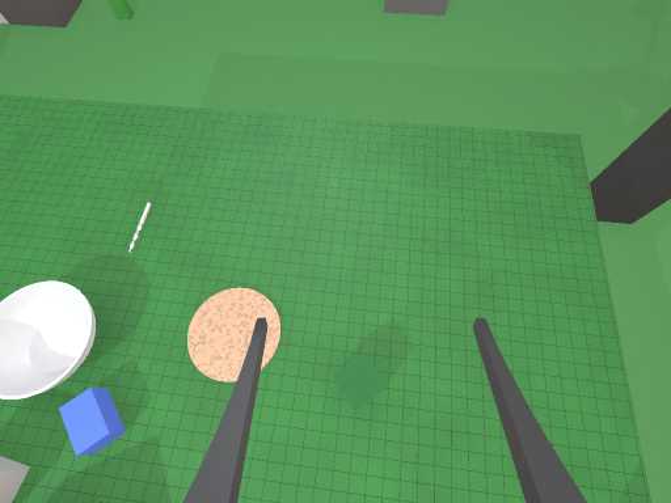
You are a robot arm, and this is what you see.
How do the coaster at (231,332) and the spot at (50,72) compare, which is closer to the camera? It looks like the coaster at (231,332) is nearer.
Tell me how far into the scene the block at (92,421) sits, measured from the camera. It's 33.8 centimeters away.
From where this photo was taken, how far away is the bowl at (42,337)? Its depth is about 39.6 centimeters.
